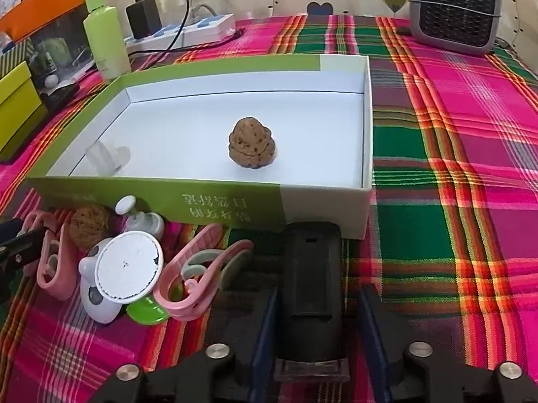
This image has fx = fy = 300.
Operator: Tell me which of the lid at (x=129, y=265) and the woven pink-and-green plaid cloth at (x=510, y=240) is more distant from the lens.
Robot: woven pink-and-green plaid cloth
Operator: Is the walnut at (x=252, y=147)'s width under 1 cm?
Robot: no
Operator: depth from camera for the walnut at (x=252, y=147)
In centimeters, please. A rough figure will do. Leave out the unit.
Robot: 16
